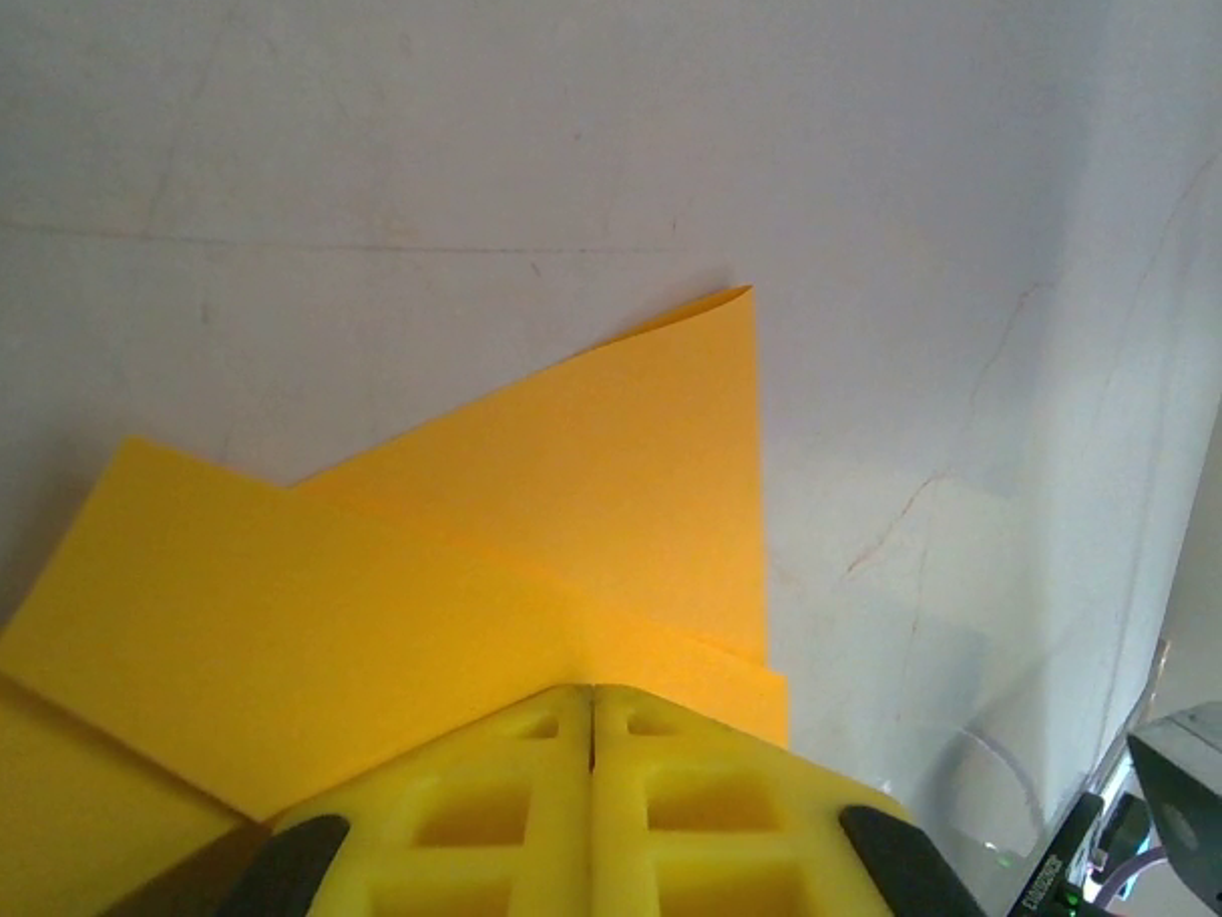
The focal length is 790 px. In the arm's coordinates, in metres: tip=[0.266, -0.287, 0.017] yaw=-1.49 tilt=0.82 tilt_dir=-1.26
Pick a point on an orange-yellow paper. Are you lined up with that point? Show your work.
Orange-yellow paper: pixel (53, 821)
Where the gripper would land if lowered vertically: (580, 720)
Offset right in the image ≈ -0.052 m
Offset up in the image ≈ 0.019 m (measured in the arm's xy plane; from this camera angle, the point appears below the landing spot)
Image right, in the arm's axes = (cos(yaw), sin(yaw)) = (cos(-1.49), sin(-1.49)) = (0.081, -0.997)
Image up, in the arm's axes = (-sin(yaw), cos(yaw)) = (0.997, 0.081)
Move = offset right × image right + offset up × image up = -0.052 × (0.081, -0.997) + 0.019 × (0.997, 0.081) = (0.015, 0.053) m
Target = tip + move = (0.266, -0.287) + (0.015, 0.053) = (0.281, -0.234) m
Distance to move = √(0.015² + 0.053²) = 0.055 m
Lined up (within 0.02 m)? 0.055 ≥ 0.02, so no
